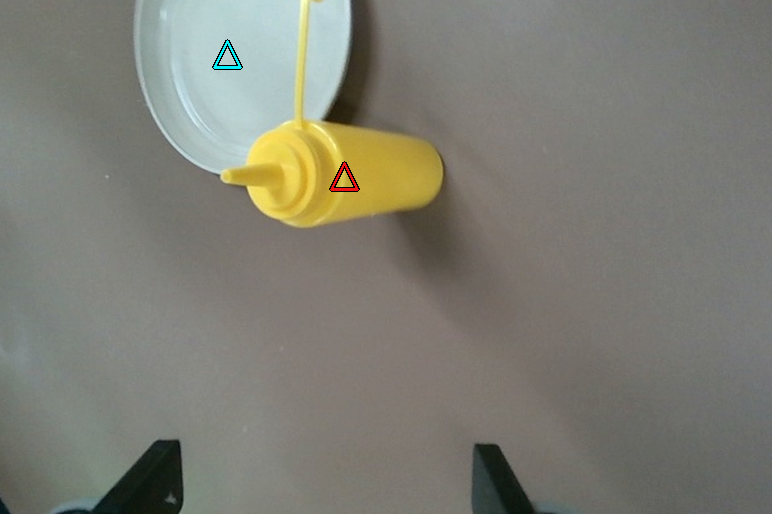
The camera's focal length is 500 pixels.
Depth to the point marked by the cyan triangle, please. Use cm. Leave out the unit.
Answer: 37.0
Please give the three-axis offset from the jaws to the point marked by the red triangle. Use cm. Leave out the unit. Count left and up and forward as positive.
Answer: -0.2, 9.6, 6.8
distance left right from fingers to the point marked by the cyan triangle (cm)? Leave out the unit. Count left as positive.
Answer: 9.0
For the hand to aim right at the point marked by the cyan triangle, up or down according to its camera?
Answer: up
